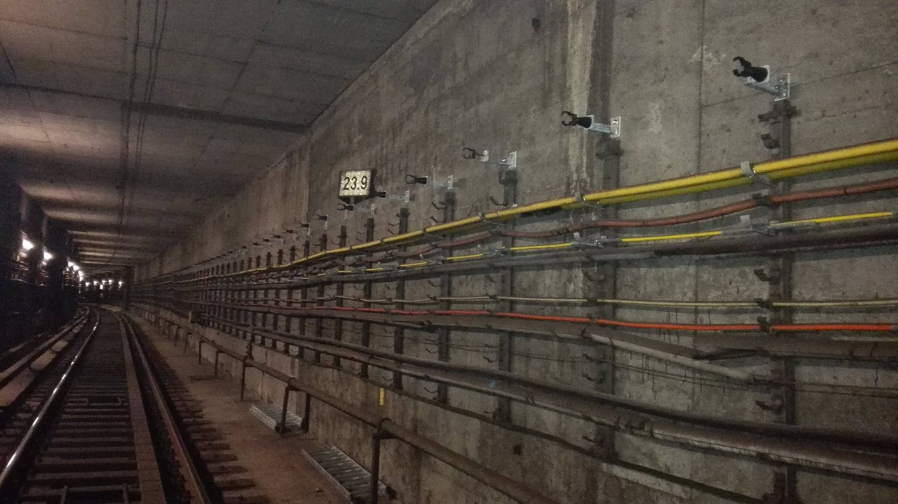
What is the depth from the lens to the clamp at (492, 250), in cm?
437.8
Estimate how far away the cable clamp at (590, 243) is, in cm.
335.1
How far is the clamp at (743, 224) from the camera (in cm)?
247.4
